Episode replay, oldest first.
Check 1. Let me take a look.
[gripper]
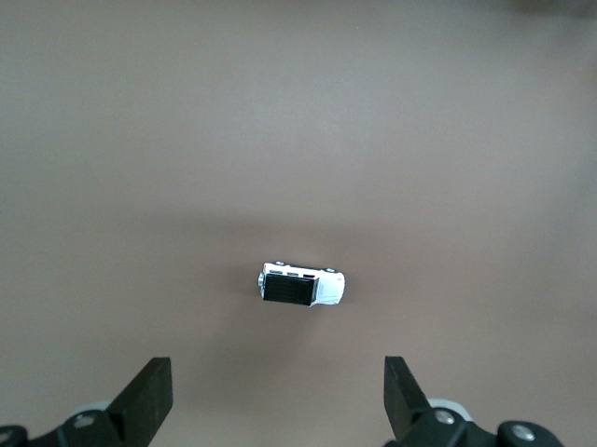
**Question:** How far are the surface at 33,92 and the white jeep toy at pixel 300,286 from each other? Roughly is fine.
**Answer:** 18 inches.

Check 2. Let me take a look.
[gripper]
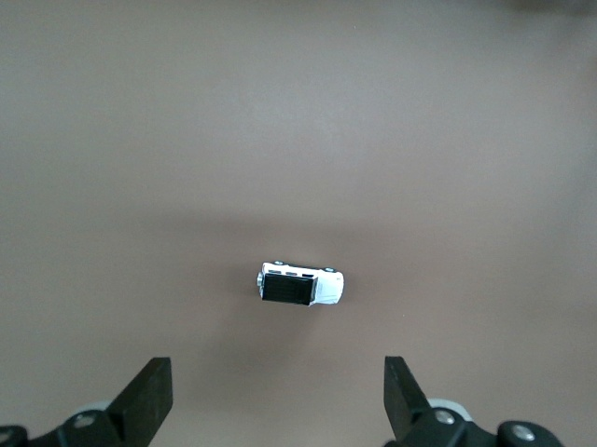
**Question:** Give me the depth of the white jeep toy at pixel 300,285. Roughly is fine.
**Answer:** 20 inches.

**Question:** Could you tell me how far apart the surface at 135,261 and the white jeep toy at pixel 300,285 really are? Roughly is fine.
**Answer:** 10 inches.

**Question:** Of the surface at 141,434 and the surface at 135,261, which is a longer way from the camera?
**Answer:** The surface at 135,261.

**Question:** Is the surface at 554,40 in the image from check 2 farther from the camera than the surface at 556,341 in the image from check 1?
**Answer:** No.

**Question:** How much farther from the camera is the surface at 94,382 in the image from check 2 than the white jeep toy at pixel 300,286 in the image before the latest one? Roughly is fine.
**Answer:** 4 inches.

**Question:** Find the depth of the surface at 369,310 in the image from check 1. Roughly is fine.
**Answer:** 23 inches.

